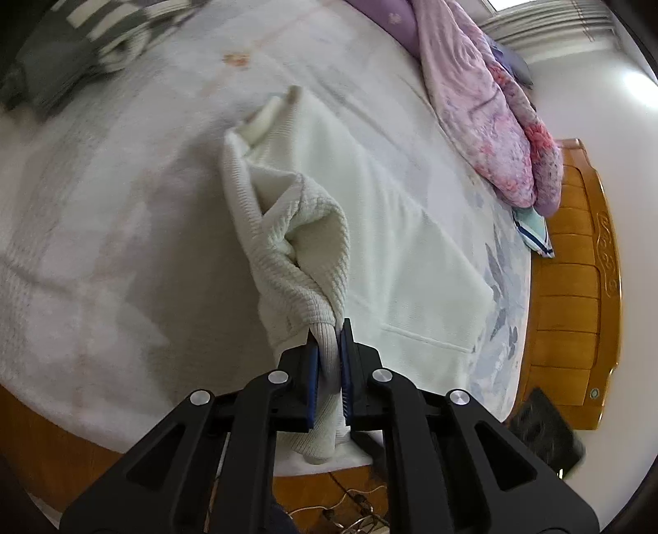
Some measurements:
**how far behind the point at (517, 174), depth-wise, is the point at (529, 315)? No need to be exact.**
I'd say 35 cm.

**Need depth of the point at (388, 277) from the camera. No need to be exact.**
It's about 32 cm away.

**Camera-to-point at (366, 58) range? No need to be exact.**
Roughly 37 cm.

**Checking: how far is the point at (508, 122) from my camera right now? No need to be exact.**
Around 58 cm.

**In this picture, how far from the camera is the point at (225, 92)? No need to be exact.**
Roughly 22 cm from the viewpoint.

**How far away from the viewer does the point at (147, 360) sit? No need to be exact.**
The point at (147, 360) sits about 17 cm away.

**For the log: distance between the point at (366, 58) and the point at (147, 360)? No need to be exact.**
Around 58 cm.

